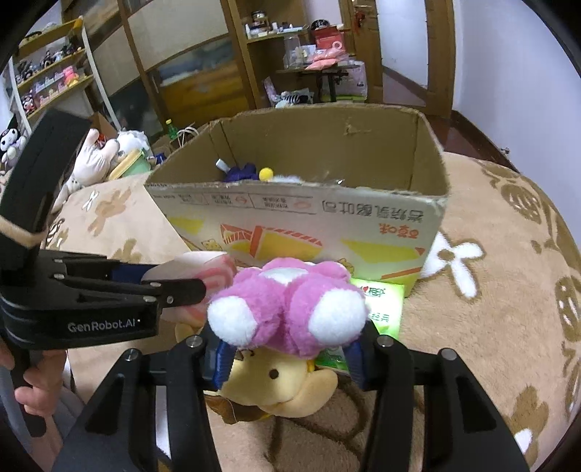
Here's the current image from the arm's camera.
- less depth (point [146, 123] vs point [470, 318]): Point [470, 318]
- range to point [410, 88]: 52.3 inches
- nearer the camera, point [369, 352] or point [191, 400]: Point [191, 400]
- Distance (point [215, 377], point [160, 371]): 0.9 inches
- range to point [160, 371]: 2.5 inches
- Euclidean point [146, 123]–point [369, 352]: 77.7 inches
